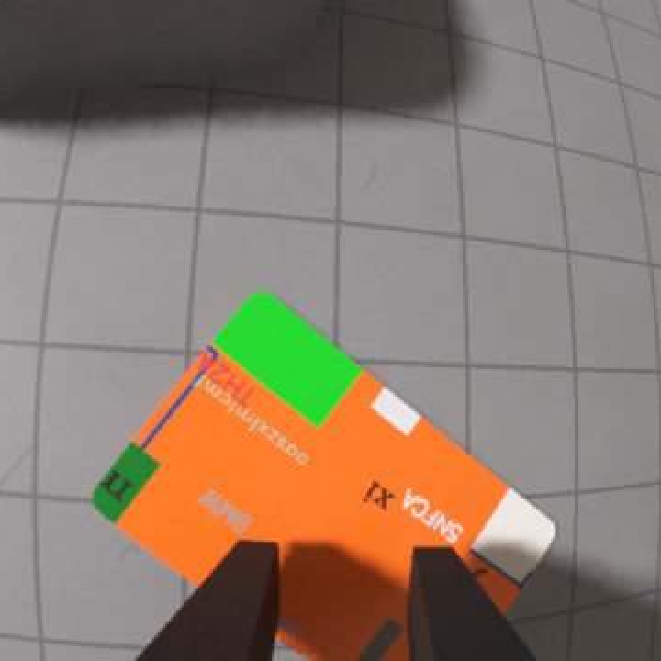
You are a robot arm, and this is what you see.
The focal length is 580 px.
To point straight at the card, the robot's hand shifts in its camera picture up.
To point straight at the spot at pixel (89, 168), the robot's hand shifts in its camera picture up.
To point straight at the spot at pixel (608, 235), the robot's hand shifts in its camera picture up.
Along the tool axis, the card sits beyond the tool tip by 1.3 cm.
Depth-wise, along the approach, the spot at pixel (608, 235) lies in front of the fingers by 5.6 cm.
The spot at pixel (89, 168) has a depth from the camera of 11.0 cm.
Horizontally, the spot at pixel (608, 235) is offset from the gripper to the right.
